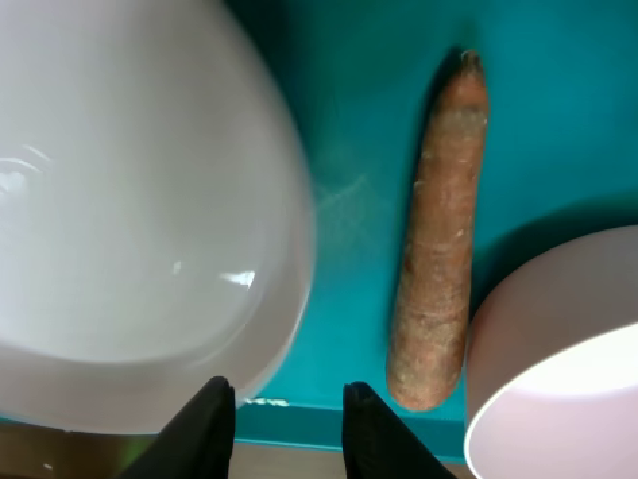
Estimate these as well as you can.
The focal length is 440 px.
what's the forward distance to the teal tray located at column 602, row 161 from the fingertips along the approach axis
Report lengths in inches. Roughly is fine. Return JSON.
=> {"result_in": 2}
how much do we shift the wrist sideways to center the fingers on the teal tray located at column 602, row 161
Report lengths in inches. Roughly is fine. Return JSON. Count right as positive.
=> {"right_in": 4}
